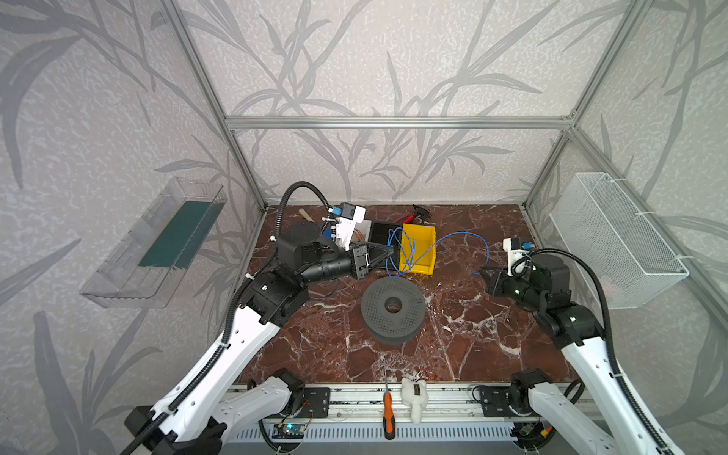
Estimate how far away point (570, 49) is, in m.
0.816
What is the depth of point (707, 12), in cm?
59.1
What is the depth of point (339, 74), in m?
0.866
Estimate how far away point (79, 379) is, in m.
0.527
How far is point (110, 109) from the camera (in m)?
0.584
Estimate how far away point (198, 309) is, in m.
0.860
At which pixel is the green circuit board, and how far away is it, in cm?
(283, 431), 72.1 cm
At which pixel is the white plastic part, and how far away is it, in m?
(414, 393), 0.736 m
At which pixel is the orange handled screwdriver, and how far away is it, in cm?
(389, 421), 69.8 cm
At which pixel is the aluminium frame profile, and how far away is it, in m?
(232, 123), 0.957 m
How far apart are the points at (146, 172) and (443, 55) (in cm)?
85.5
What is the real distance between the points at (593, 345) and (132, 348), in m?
0.950
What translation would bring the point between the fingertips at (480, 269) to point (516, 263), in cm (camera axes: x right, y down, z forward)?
4.1, -3.0, -11.6
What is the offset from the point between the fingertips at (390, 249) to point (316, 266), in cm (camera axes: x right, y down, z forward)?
-13.7, 2.4, -8.6
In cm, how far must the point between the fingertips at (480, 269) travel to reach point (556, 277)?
23.2
